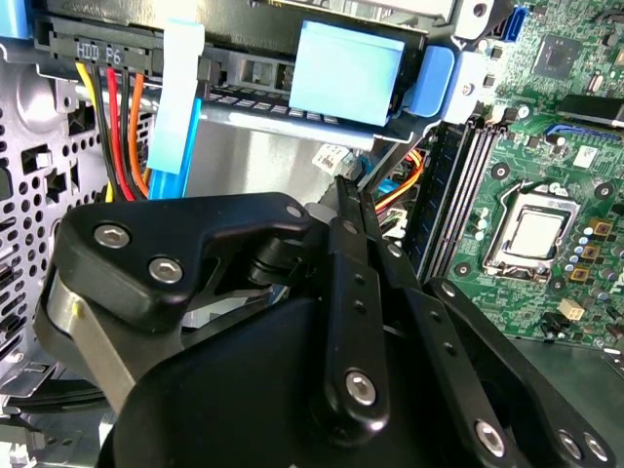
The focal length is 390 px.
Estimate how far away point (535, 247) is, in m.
0.270
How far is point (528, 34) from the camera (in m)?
0.218
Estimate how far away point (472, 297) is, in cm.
29.1
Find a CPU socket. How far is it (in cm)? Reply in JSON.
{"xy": [538, 218], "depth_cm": 26.3}
